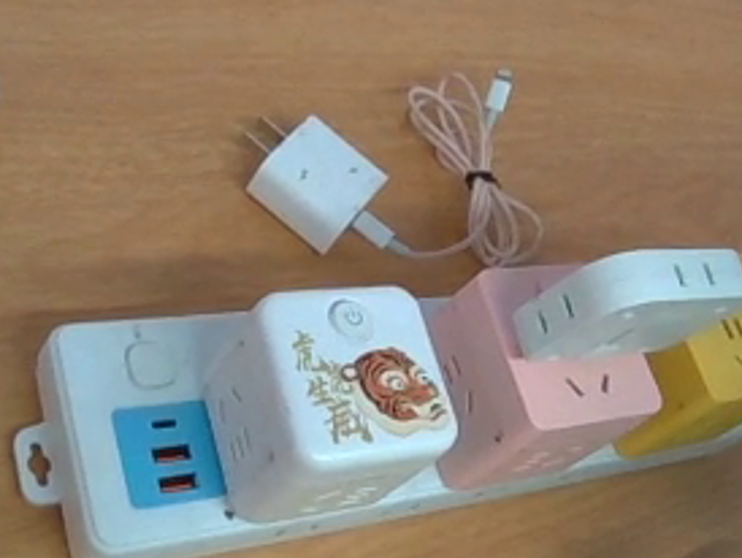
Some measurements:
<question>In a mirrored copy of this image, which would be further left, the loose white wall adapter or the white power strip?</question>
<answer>The loose white wall adapter.</answer>
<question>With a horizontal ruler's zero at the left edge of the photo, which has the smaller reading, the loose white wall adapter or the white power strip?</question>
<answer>The white power strip.</answer>
